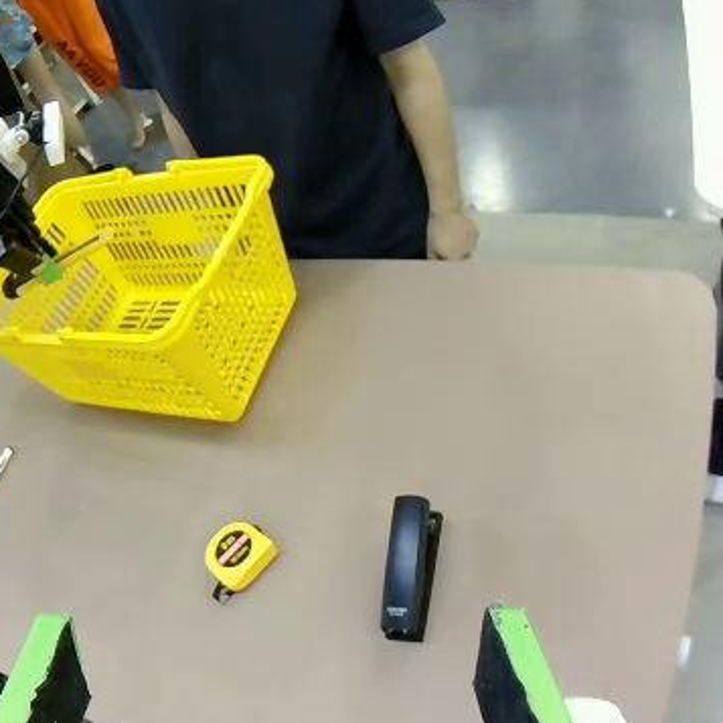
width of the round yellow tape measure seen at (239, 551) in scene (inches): 2.3
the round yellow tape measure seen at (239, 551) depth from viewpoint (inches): 26.7
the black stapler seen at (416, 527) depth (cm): 58.7
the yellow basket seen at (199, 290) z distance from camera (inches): 25.7
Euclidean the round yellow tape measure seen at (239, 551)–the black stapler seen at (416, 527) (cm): 17.8
